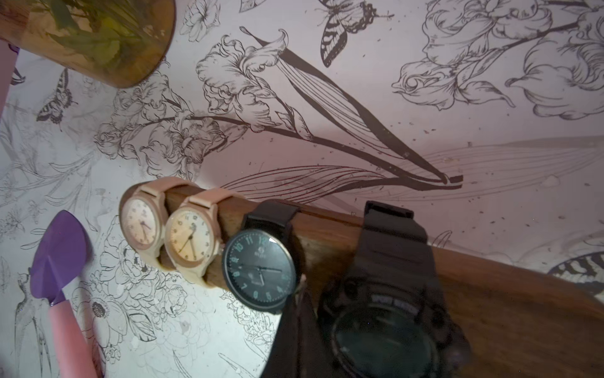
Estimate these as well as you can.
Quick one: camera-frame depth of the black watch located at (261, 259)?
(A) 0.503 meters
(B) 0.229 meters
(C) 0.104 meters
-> (C) 0.104 meters
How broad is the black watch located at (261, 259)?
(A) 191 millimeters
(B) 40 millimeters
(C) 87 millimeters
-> (B) 40 millimeters
